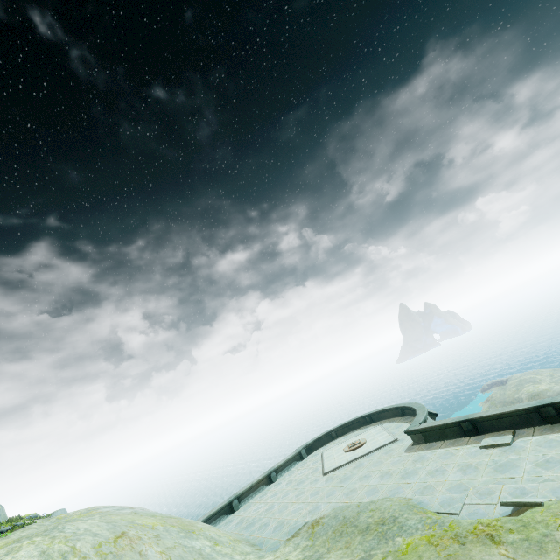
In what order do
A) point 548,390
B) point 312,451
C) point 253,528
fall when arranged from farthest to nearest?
point 548,390, point 312,451, point 253,528

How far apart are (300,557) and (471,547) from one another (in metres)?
6.19

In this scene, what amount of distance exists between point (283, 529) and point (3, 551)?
1134 centimetres

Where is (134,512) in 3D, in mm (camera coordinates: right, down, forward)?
(-7597, 12115, 14602)

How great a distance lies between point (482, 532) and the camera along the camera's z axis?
7840 mm

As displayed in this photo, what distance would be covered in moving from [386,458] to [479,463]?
6.23 meters

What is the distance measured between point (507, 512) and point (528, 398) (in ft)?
152

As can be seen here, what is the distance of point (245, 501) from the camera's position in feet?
68.6

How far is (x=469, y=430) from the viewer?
1497 cm

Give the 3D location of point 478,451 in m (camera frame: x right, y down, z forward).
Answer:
(9.39, 8.10, 13.27)

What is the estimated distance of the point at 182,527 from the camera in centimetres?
1358

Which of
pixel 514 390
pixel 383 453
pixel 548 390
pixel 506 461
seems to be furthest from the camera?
pixel 514 390

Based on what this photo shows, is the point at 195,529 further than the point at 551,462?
Yes

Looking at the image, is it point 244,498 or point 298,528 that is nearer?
point 298,528

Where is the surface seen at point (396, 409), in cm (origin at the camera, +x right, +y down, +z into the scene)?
(1027, 1142, 2461)

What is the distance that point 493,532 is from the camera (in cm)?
766

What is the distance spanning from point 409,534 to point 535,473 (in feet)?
17.1

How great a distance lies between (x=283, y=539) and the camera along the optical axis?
44.4 ft

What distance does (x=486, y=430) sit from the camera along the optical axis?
14539 mm

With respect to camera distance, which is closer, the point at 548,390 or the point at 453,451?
the point at 453,451

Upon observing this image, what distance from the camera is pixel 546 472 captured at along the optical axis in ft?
32.4

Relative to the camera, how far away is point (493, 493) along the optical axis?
9828 millimetres

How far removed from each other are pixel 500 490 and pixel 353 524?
5527 mm
